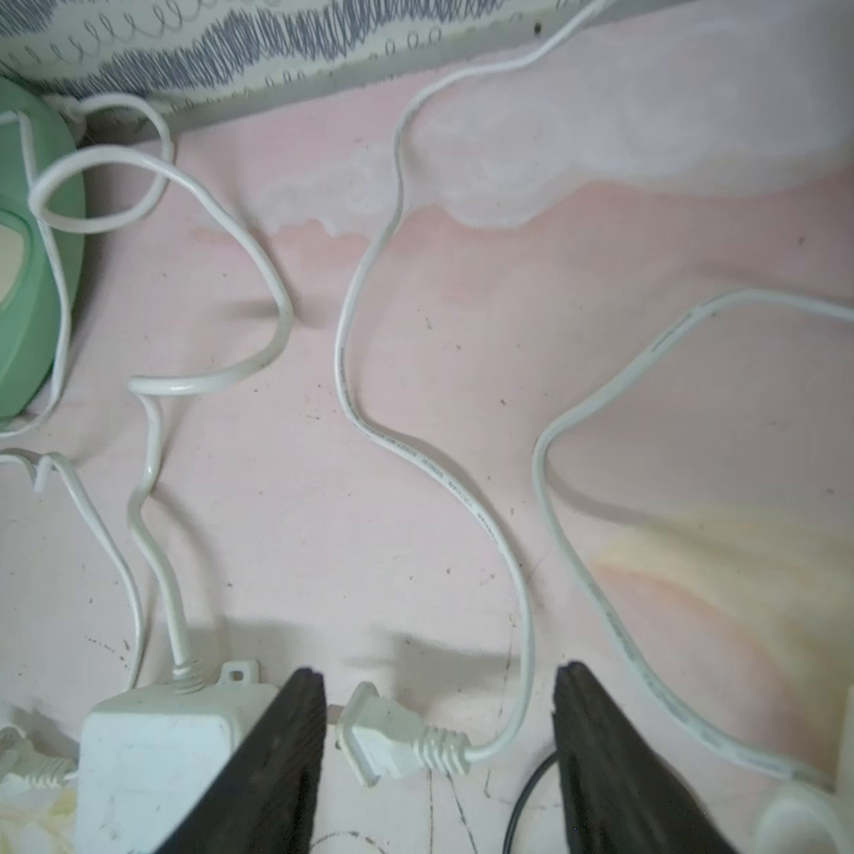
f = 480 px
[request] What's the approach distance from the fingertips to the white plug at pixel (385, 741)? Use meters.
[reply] Roughly 0.035 meters.
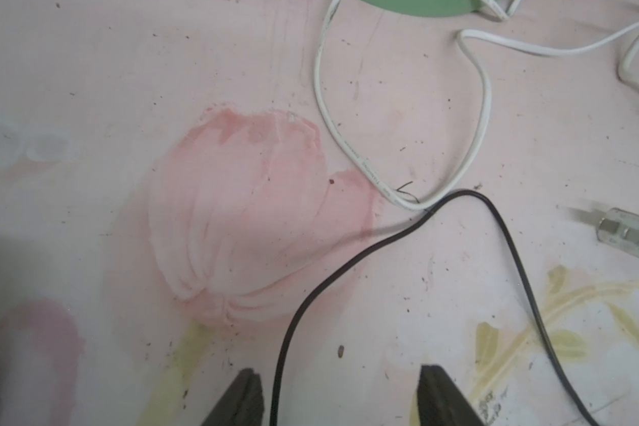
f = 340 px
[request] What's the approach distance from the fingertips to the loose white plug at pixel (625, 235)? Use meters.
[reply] Roughly 0.103 meters.
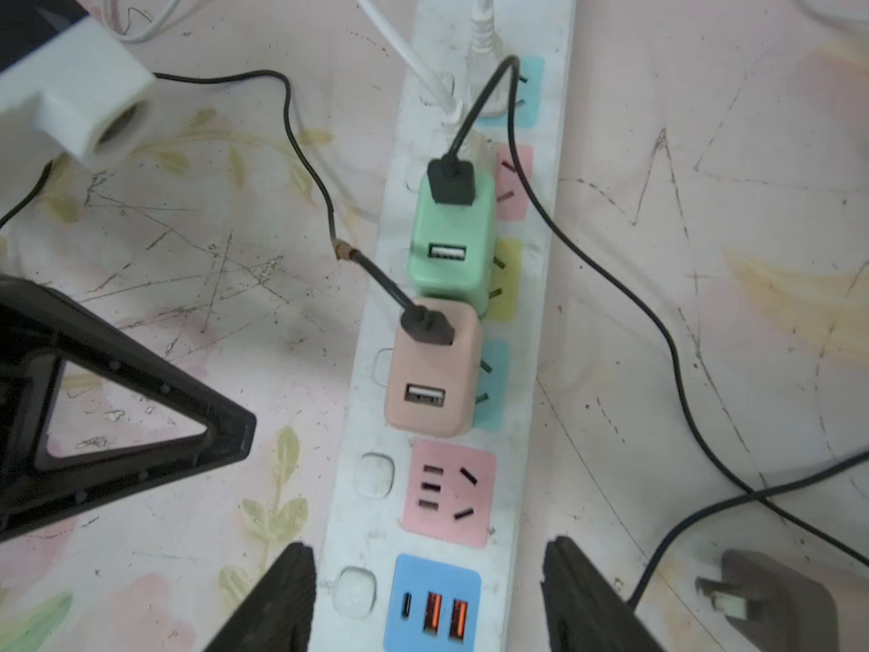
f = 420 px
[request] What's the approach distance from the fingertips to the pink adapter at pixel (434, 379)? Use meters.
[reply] Roughly 0.059 meters.
